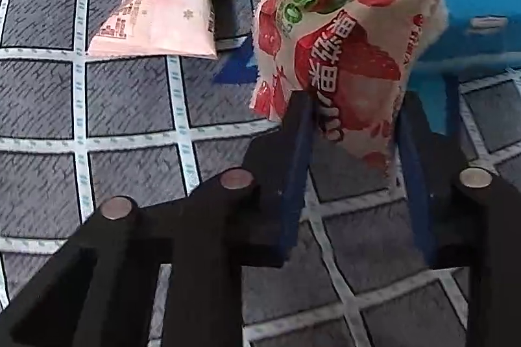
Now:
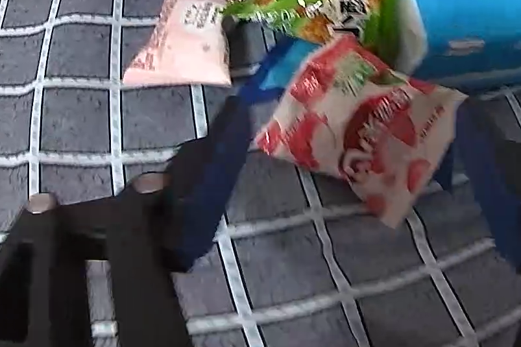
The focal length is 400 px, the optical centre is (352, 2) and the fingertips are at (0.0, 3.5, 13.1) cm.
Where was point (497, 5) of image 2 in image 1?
out of view
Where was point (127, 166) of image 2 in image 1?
[93, 154]
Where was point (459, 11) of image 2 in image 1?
out of view
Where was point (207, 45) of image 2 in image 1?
[189, 10]
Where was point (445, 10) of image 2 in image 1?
out of view
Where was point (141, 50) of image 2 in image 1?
[110, 16]
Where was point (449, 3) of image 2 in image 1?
out of view
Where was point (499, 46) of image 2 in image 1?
[520, 26]
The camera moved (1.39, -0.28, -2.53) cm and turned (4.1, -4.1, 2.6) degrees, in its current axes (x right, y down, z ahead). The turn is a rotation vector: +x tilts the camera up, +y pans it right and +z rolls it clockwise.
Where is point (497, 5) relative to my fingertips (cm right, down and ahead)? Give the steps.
In image 1: out of view, so can't triangulate
Depth by eye ≈ 18.2 cm
Right of the camera ≈ 6.9 cm
Down from the camera ≈ 0.2 cm
From the fingertips = (right, down, depth) - fingertips = (6.9, 0.2, 18.2) - (0.0, 3.5, 13.1) = (6.9, -3.3, 5.1) cm
Would the fingertips close on that exact spot? no
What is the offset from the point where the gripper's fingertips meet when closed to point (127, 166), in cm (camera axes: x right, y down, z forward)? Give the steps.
In image 1: (93, 154)
Lens distortion: significant, but it mostly cancels in the depth
Corrected for the turn = (93, 154) rotated by (-4.1, 4.1, -2.6) degrees = (132, 191)
Disparity in y = 191 - 166 = 25 px
Pixels from centre = 191 - 2 = 189 px
Depth = (focal length · move down - pixels from centre · move ahead) / disparity = (400 · (-0.28) - 189 · (-2.53)) / 25 = (-112 - (-478.17)) / 25 = 366.17 / 25 = 14.6 cm
Right of the camera ≈ -10.0 cm
Down from the camera ≈ 7.3 cm
From the fingertips = (right, down, depth) - fingertips = (-10.0, 7.3, 14.6) - (0.0, 3.5, 13.1) = (-10.0, 3.8, 1.5) cm
Would the fingertips close on that exact spot? no
